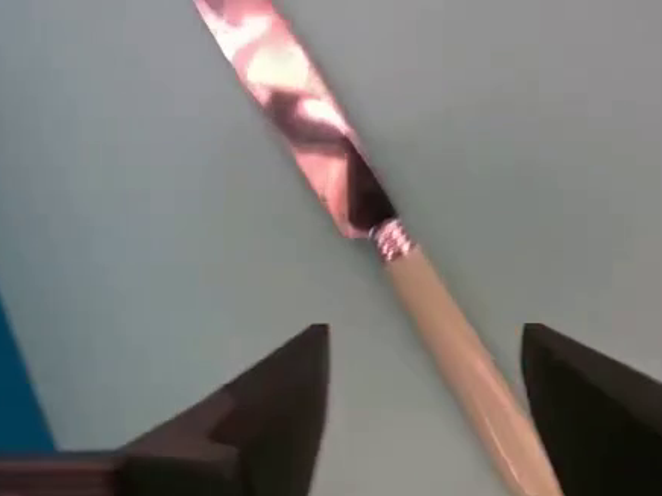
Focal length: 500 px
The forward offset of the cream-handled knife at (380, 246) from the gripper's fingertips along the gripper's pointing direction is 0.05 m.
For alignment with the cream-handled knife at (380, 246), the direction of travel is left.
